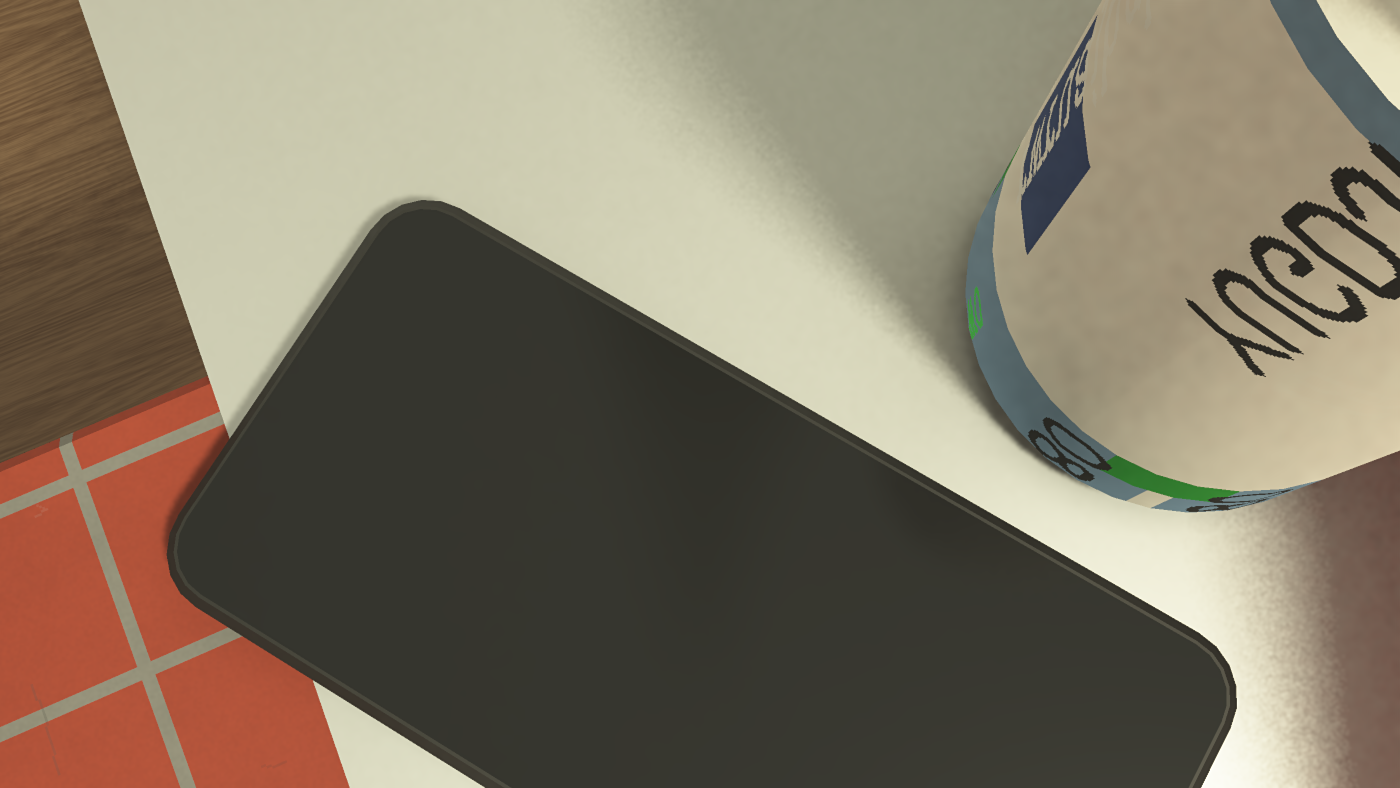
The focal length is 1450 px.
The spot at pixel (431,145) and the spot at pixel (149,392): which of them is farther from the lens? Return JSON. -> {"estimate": "spot at pixel (149,392)"}
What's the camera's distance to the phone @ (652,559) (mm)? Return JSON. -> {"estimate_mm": 203}
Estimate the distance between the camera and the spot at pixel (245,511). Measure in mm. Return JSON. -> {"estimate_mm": 204}
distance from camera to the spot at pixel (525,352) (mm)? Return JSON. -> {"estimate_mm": 209}
